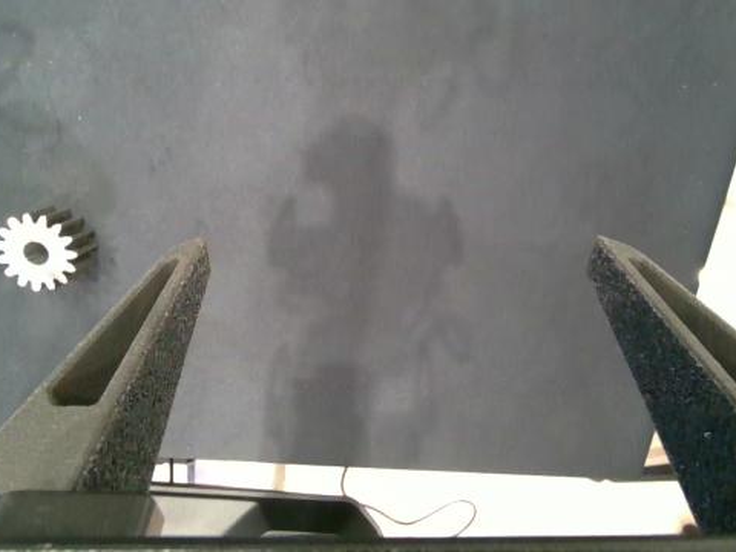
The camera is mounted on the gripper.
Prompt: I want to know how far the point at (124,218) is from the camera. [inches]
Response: 13.2 inches

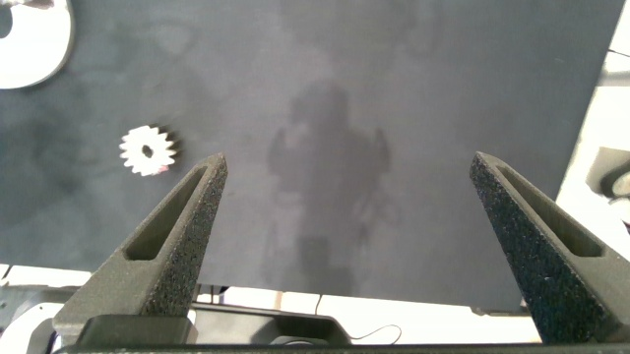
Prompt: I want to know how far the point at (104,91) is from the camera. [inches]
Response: 13.1 inches

